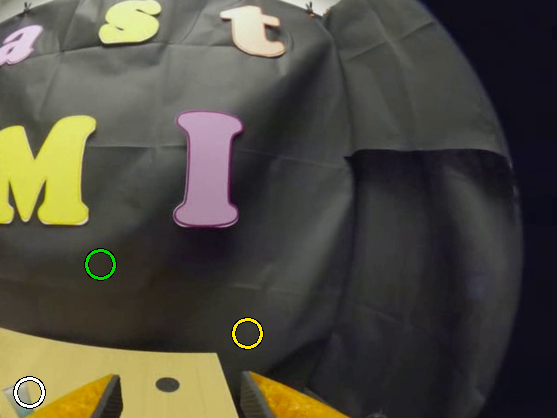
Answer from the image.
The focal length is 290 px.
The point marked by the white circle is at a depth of 27 centimetres.
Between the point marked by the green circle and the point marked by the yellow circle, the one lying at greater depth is the point marked by the yellow circle.
